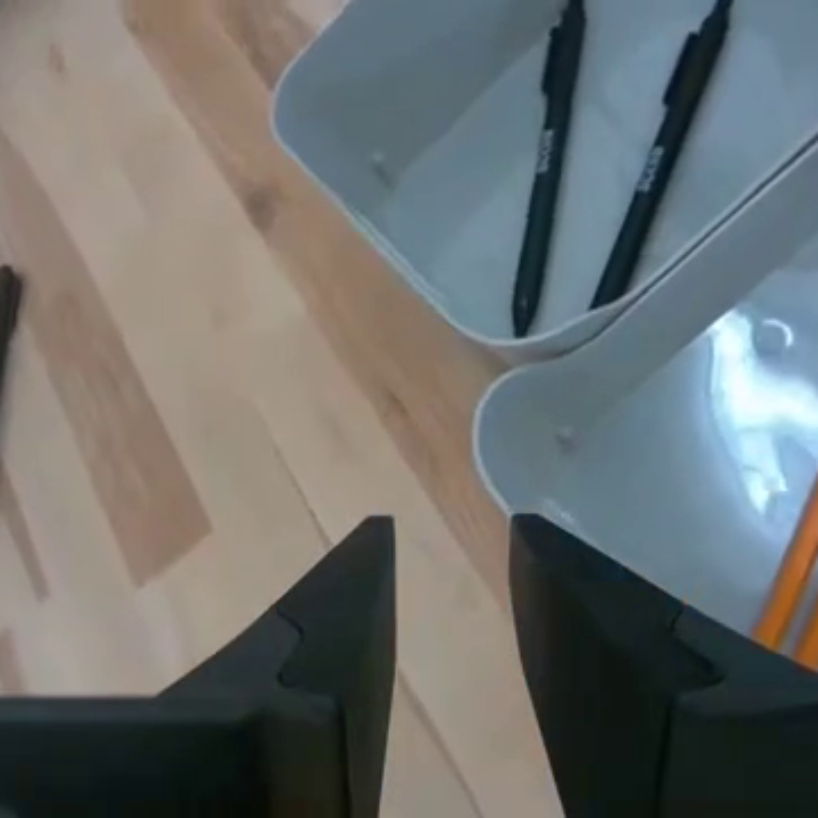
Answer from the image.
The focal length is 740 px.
**Sideways adjustment for the pencil bin @ (664, 457) in centimeters? Format: JSON Use signs: + is right.**
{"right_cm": 8}

**In the tool frame, what's the up-or-down component of the offset to the black pen @ (685, 92) from the tool axis in centimeters? Format: JSON Count up as positive.**
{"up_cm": 7}

**Is the target, the black pen @ (685, 92), left or right of where the fingers are? Format: JSON**
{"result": "right"}

